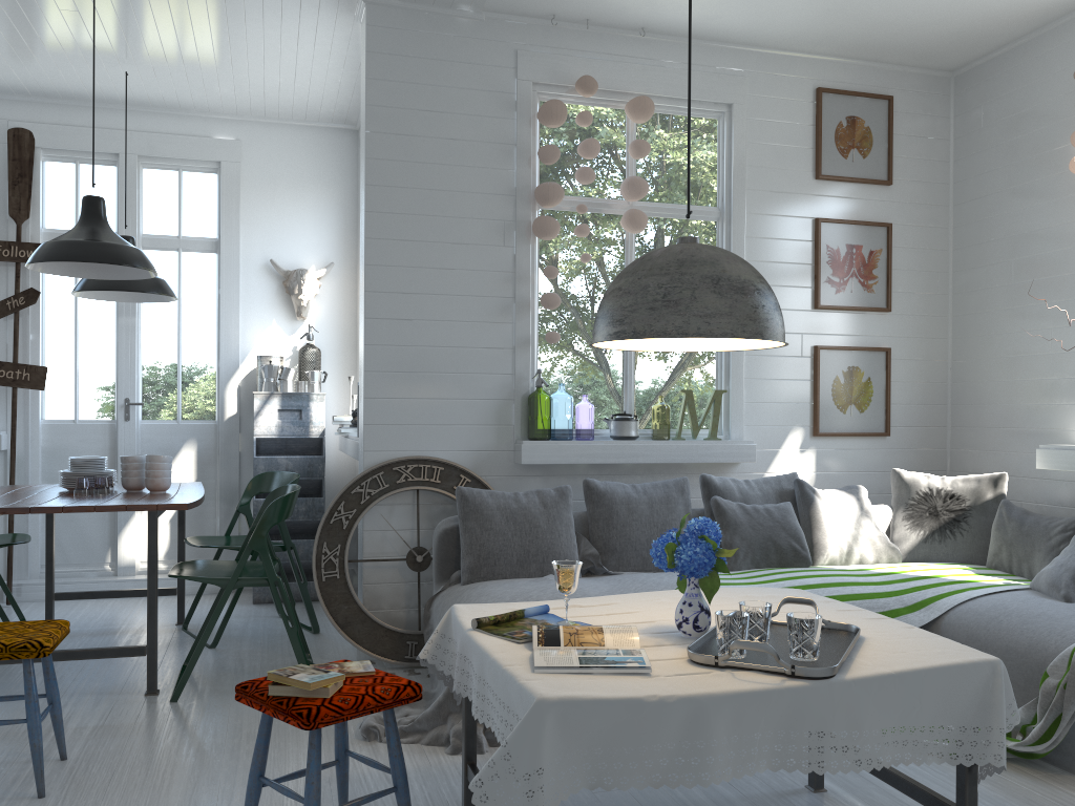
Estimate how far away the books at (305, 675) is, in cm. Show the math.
Edges: (274, 669), (338, 683)
Actual size: about 19.2 cm
Size in the image = sqrt((338 - 274)^2 + (683 - 669)^2) = 66 px
Focal length: about 930 px
Depth = focal length * actual size / size in the image = 930 * 19.2 / 66 = 270.5 cm
